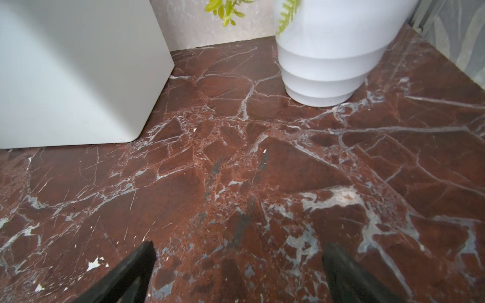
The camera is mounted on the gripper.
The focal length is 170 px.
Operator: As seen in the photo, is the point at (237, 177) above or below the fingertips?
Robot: above
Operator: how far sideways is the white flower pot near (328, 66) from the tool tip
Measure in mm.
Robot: 92 millimeters to the right
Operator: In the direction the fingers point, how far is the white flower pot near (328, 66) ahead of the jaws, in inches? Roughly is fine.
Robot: 5 inches
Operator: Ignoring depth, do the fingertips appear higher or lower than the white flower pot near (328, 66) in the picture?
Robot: lower
